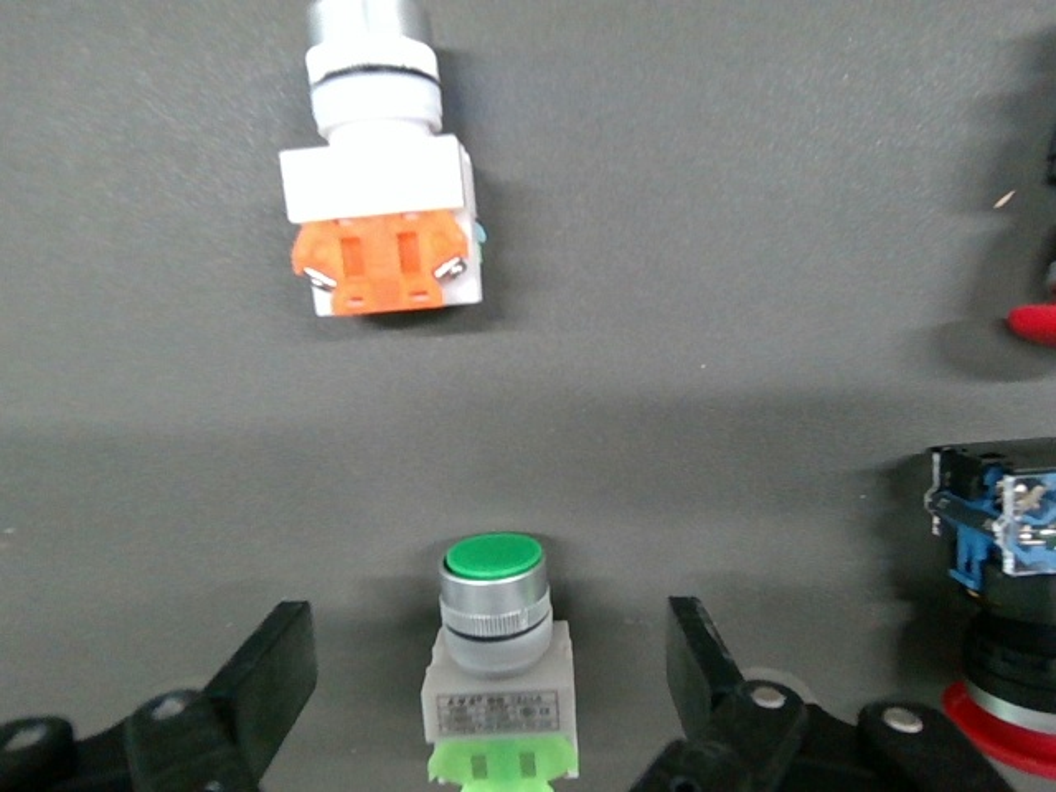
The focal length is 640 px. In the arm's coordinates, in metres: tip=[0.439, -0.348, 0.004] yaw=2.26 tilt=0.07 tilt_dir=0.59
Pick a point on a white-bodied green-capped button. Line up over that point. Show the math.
White-bodied green-capped button: at (497, 662)
Going straight down, the gripper lands at: (492, 644)
Error right in the picture ≈ 0.002 m
Error up in the picture ≈ 0.002 m
Picture right, in the arm's axes = (cos(yaw), sin(yaw)) = (cos(2.26), sin(2.26)) = (-0.636, 0.772)
Picture up, in the arm's axes = (-sin(yaw), cos(yaw)) = (-0.772, -0.636)
Move = error right · picture right + error up · picture up = 0.002 · (-0.636, 0.772) + 0.002 · (-0.772, -0.636) = (-0.003, 0.000) m
Target = tip + move = (0.439, -0.348) + (-0.003, 0.000) = (0.436, -0.348) m
Length of the move = √((-0.003)² + 0.000²) = 0.003 m
Already lined up (within 0.02 m)? 0.003 < 0.02, so yes
